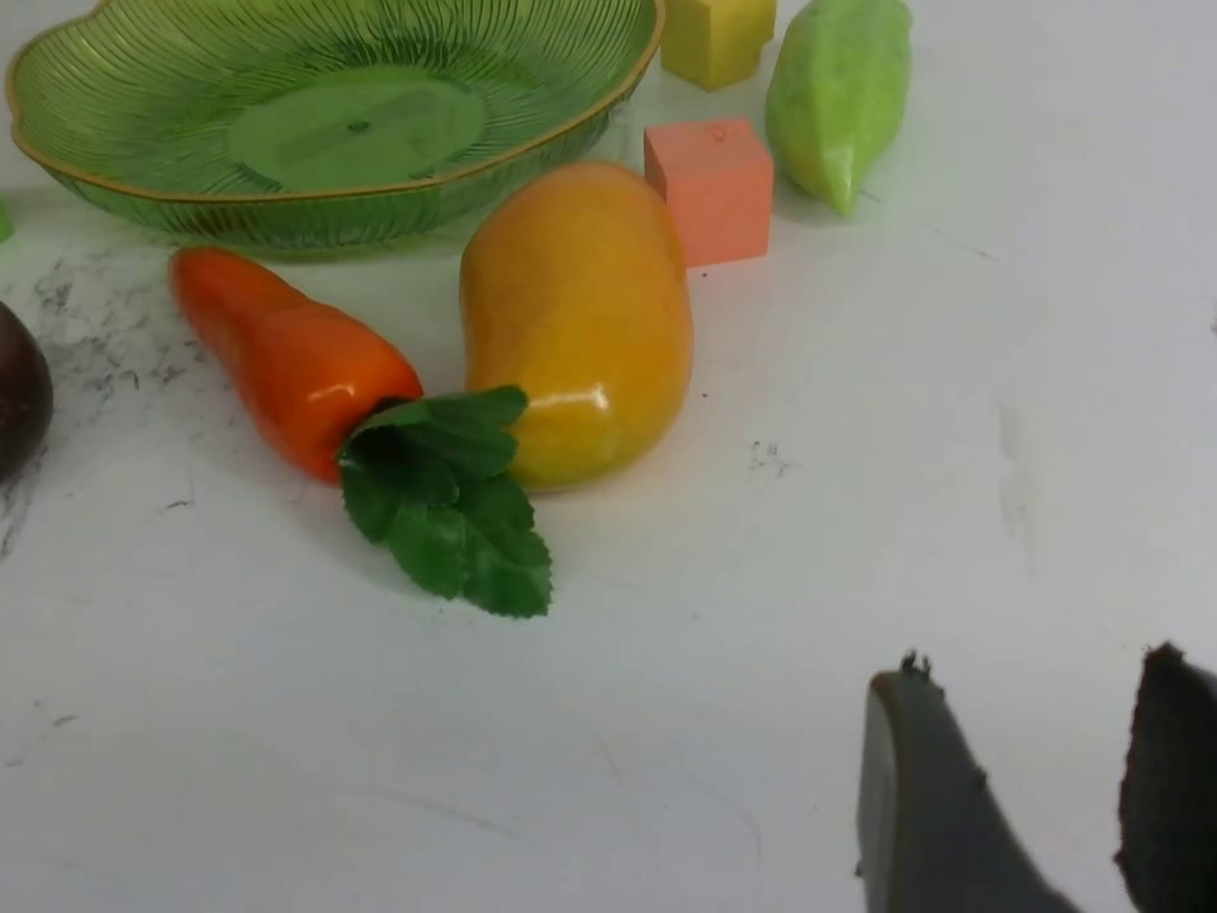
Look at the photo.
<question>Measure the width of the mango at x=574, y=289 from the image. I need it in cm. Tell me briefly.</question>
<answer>Just about 6.1 cm.</answer>
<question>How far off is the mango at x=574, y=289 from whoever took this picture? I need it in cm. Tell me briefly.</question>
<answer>Estimated at 29.4 cm.</answer>
